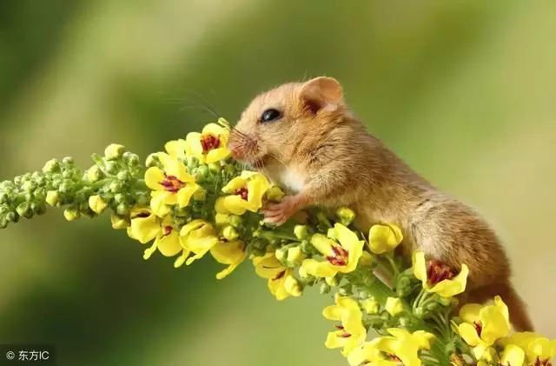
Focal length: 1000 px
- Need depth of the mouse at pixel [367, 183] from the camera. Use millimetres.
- 248 millimeters
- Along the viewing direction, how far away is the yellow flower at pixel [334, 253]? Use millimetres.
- 220 millimeters
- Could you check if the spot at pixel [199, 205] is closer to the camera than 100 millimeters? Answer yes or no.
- No
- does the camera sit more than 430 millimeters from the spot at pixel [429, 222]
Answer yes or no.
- No
